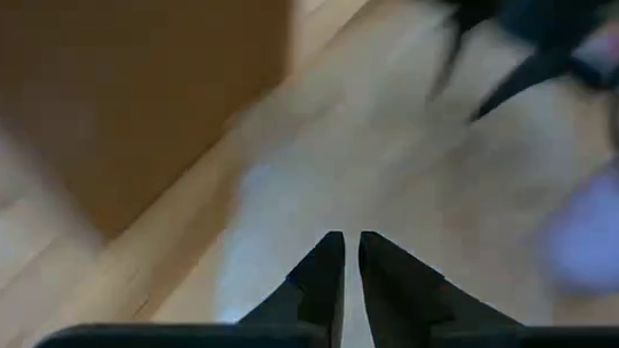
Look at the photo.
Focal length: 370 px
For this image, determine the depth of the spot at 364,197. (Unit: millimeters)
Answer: about 340 millimeters
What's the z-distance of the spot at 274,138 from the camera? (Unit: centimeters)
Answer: about 36.7 centimeters
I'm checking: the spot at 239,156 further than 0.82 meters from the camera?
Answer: no
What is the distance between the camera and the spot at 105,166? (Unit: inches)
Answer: about 9.0 inches
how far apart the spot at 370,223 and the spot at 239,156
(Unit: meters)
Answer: about 0.135 meters
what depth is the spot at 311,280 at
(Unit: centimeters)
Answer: about 7.2 centimeters
